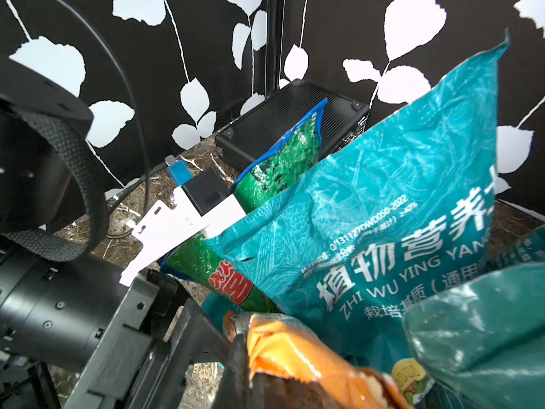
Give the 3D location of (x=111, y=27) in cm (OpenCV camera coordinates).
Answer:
(-25.8, -26.4, 34.6)

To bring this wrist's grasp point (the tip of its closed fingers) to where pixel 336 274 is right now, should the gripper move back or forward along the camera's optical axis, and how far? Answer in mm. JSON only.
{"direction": "forward", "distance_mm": 53}

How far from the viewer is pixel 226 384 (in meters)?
0.063

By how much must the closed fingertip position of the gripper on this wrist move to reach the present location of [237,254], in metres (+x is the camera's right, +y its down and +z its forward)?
(-0.011, -0.026, 0.036)

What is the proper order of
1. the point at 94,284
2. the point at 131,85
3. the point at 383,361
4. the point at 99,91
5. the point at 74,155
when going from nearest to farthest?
the point at 74,155
the point at 94,284
the point at 383,361
the point at 99,91
the point at 131,85

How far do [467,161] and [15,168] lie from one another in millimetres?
225

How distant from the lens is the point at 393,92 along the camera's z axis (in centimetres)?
51.2

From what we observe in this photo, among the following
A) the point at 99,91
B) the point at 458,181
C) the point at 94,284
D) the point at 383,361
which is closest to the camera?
the point at 94,284

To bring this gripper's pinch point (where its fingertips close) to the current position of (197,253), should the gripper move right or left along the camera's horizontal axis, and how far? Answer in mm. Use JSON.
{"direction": "left", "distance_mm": 45}

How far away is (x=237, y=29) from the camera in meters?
0.524

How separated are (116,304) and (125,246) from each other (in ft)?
0.994

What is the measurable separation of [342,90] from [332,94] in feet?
0.147

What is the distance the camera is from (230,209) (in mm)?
148

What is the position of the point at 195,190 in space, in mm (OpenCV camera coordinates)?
(-49, -8, 139)

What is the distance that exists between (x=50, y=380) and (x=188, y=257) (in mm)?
298

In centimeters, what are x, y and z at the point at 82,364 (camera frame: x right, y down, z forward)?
(-9.2, 7.2, 10.0)

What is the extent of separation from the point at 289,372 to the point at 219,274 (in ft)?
0.348

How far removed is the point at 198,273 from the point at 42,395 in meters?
0.295

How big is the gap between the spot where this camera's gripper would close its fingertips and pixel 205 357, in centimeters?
3.9

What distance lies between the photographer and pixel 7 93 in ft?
0.229

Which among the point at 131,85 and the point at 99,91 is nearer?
the point at 99,91

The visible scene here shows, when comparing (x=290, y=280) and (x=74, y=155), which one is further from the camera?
(x=290, y=280)

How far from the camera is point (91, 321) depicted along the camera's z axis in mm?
102

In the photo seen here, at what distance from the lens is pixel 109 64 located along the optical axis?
14.36 inches

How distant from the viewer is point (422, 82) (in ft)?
1.550

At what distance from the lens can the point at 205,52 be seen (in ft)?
1.601

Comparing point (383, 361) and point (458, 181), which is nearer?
point (458, 181)
